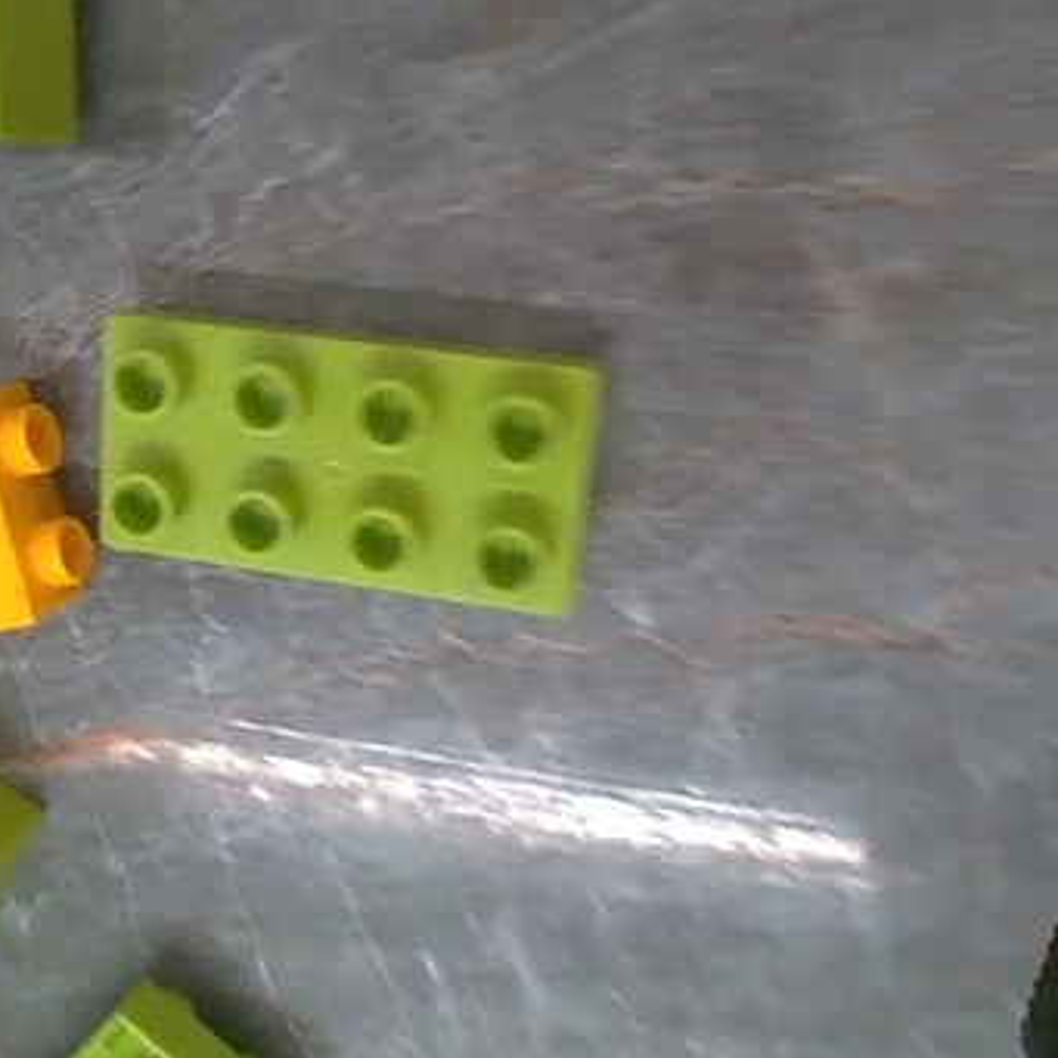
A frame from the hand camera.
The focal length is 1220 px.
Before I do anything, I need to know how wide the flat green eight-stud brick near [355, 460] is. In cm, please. Around 3.1 cm, I'd say.
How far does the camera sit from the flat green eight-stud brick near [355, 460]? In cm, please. 15.2 cm.
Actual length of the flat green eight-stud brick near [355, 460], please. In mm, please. Roughly 63 mm at its longest.
